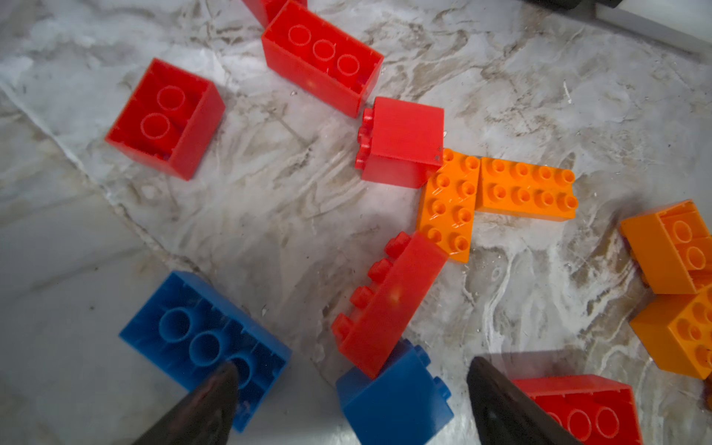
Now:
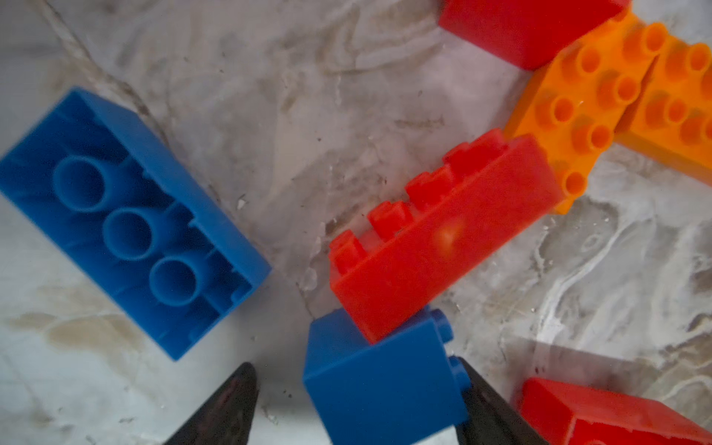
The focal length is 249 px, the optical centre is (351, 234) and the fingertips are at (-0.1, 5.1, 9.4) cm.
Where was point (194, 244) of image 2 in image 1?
[240, 347]
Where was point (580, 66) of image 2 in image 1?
[440, 184]
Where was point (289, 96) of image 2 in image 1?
[284, 238]
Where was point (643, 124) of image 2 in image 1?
[489, 201]
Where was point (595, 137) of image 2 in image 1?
[464, 216]
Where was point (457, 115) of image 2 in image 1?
[386, 221]
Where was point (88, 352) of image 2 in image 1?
out of view
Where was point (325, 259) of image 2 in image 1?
[328, 334]
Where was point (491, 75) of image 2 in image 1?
[399, 195]
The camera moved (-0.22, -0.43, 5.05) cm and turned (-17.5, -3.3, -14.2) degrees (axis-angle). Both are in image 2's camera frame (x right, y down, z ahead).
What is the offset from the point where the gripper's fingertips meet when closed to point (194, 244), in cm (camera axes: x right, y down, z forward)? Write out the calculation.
Same point in image 1: (240, 347)
Lens distortion: small
Corrected for the turn = (240, 347) rotated by (17.5, 3.3, 14.2) degrees = (250, 238)
Parallax in x = 250 - 194 = 56 px
Pixels from centre = 250 - 351 = -101 px
Depth = (focal length * move right - pixels from centre * move ahead) / parallax = (249 * (-0.22) - (-101) * 5.05) / 56 = (-54.78 - (-510.05)) / 56 = 455.27 / 56 = 8.1 cm
Right of the camera = (x - centre x) * depth / focal length = (194 - 351) * 8.1 / 249 = -5.1 cm
Down from the camera = (y - centre y) * depth / focal length = (244 - 234) * 8.1 / 249 = 0.3 cm
Offset = (right, down, depth) - fingertips = (-5.1, 0.3, 8.1) - (-0.1, 5.1, 9.4) = (-5.0, -4.8, -1.3) cm
Between the fingers? no
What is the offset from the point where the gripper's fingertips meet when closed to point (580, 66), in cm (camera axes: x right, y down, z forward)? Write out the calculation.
Same point in image 1: (440, 184)
Lens distortion: small
Corrected for the turn = (440, 184) rotated by (17.5, 3.3, 14.2) degrees = (488, 125)
Parallax in x = 488 - 580 = -92 px
Pixels from centre = 488 - 351 = 137 px
Depth = (focal length * move right - pixels from centre * move ahead) / parallax = (249 * (-0.22) - 137 * 5.05) / (-92) = (-54.78 - 691.85) / (-92) = -746.63 / (-92) = 8.1 cm
Right of the camera ≈ 7.5 cm
Down from the camera ≈ -5.2 cm
Offset = (right, down, depth) - fingertips = (7.5, -5.2, 8.1) - (-0.1, 5.1, 9.4) = (7.6, -10.3, -1.3) cm
Between the fingers? no
